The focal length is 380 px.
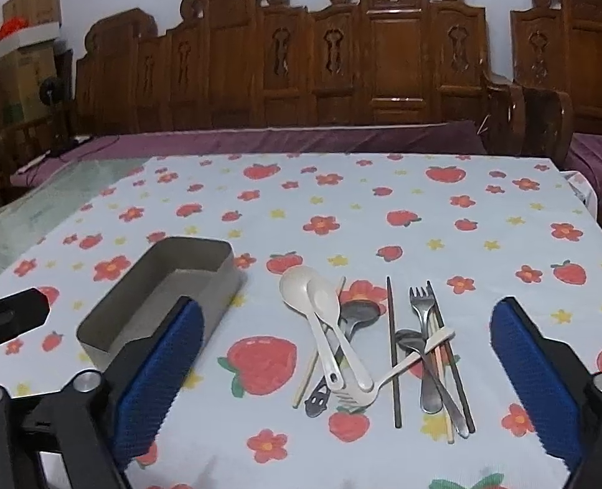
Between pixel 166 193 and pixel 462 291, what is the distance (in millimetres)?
616

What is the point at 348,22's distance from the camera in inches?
51.05

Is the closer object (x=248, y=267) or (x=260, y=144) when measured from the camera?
(x=248, y=267)

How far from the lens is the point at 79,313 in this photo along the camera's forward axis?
468 mm

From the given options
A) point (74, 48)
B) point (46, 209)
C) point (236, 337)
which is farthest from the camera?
point (74, 48)

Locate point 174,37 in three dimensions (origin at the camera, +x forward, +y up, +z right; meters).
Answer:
(1.540, 0.940, -0.625)

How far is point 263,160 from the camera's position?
871mm

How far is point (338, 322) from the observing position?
0.411 metres

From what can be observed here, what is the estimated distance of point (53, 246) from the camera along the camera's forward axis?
0.633 m

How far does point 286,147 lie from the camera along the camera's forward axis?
4.169ft

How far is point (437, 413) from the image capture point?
0.300 meters

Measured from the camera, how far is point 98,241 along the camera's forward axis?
0.633 m

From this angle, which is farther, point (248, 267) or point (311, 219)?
point (311, 219)

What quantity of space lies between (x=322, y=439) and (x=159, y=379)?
0.251m

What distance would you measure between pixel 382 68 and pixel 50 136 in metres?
1.740

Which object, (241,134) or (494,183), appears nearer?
(494,183)

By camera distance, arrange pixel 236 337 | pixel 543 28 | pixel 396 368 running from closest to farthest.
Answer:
1. pixel 396 368
2. pixel 236 337
3. pixel 543 28

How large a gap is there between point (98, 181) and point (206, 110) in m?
0.828

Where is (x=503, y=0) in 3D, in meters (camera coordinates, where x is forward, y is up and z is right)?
(1.088, 0.920, 0.754)

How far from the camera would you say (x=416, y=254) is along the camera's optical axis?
500 millimetres

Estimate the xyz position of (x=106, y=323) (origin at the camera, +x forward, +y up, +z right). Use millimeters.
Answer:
(406, -98, -231)

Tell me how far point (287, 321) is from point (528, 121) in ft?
3.097

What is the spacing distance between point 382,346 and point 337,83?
1245 mm
